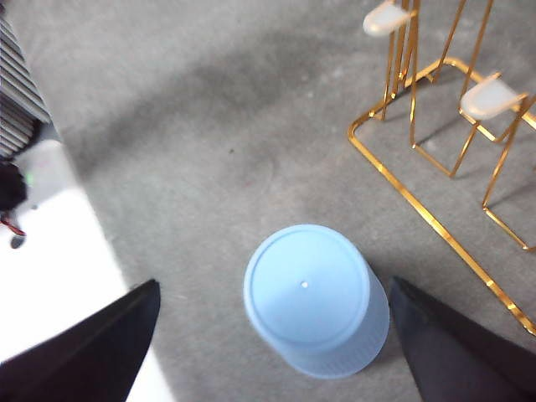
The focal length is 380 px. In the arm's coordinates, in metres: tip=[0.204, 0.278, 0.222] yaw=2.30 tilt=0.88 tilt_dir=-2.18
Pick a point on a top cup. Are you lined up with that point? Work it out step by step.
Top cup: at (306, 289)
Where the gripper would land if it went straight down: (319, 330)
Offset right in the picture ~ -0.006 m
Offset up in the picture ~ 0.022 m
Picture right, in the arm's axes = (cos(yaw), sin(yaw)) = (cos(2.30), sin(2.30)) = (-0.666, 0.746)
Picture up, in the arm's axes = (-sin(yaw), cos(yaw)) = (-0.746, -0.666)
Move = offset right * picture right + offset up * picture up = -0.006 * (-0.666, 0.746) + 0.022 * (-0.746, -0.666) = (-0.012, -0.019) m
Goal = tip + move = (0.204, 0.278) + (-0.012, -0.019) = (0.192, 0.259) m
Length of the move = sqrt((-0.012)**2 + (-0.019)**2) = 0.022 m
Lined up (within 0.02 m)? 0.022 >= 0.02, so no
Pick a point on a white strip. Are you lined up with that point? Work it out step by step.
White strip: at (51, 275)
Where the gripper would land if it went straight down: (319, 330)
Offset right in the picture ~ -0.277 m
Offset up in the picture ~ 0.074 m
Picture right, in the arm's axes = (cos(yaw), sin(yaw)) = (cos(2.30), sin(2.30)) = (-0.666, 0.746)
Picture up, in the arm's axes = (-sin(yaw), cos(yaw)) = (-0.746, -0.666)
Move = offset right * picture right + offset up * picture up = -0.277 * (-0.666, 0.746) + 0.074 * (-0.746, -0.666) = (0.129, -0.256) m
Goal = tip + move = (0.204, 0.278) + (0.129, -0.256) = (0.333, 0.022) m
Length of the move = sqrt(0.129**2 + (-0.256)**2) = 0.287 m
Lined up (within 0.02 m)? 0.287 >= 0.02, so no
